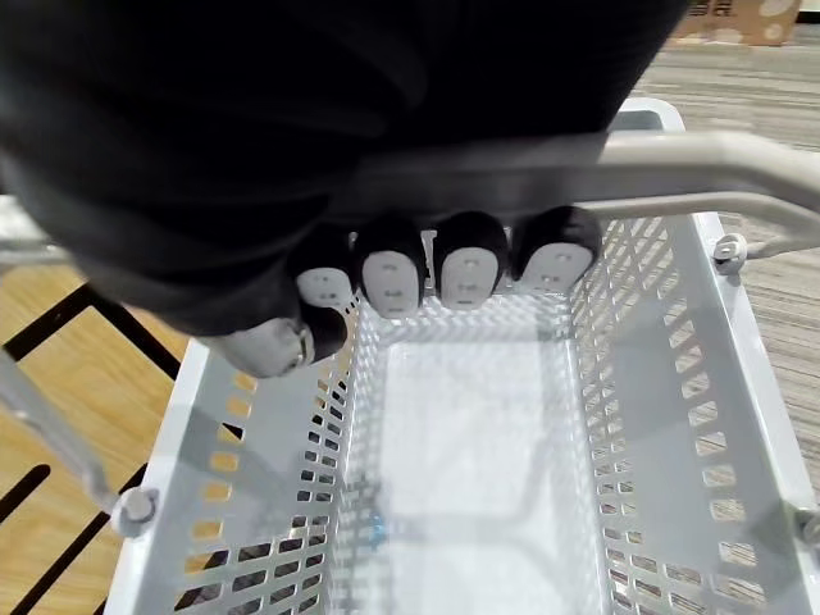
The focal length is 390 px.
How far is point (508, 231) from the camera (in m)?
0.086
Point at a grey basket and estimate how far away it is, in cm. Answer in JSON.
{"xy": [584, 454], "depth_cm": 33.7}
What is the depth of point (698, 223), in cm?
19.2
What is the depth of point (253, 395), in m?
0.228
